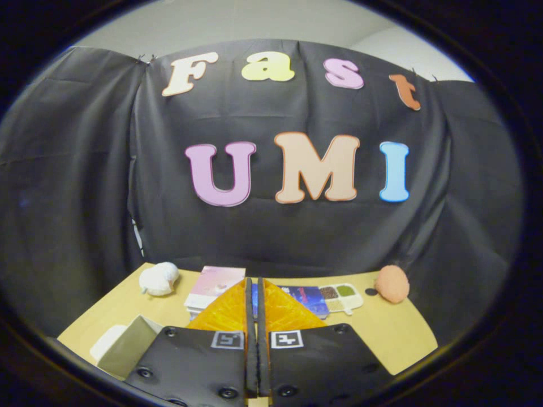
I want to know how far the spot at x=298, y=97 is from the camera. Use a full sentence.
The range from the camera to the spot at x=298, y=97 is 0.681 m.
Camera-to-spot at x=129, y=168 range? Use a full sentence.
Judging by eye, the spot at x=129, y=168 is 0.722 m from the camera.
What's the range from the camera to the spot at x=168, y=221? Use a full sentence.
The depth of the spot at x=168, y=221 is 0.811 m.
What distance separates the spot at x=354, y=205 from the camera? Use a full sentence.
The camera sees the spot at x=354, y=205 at a depth of 0.760 m.
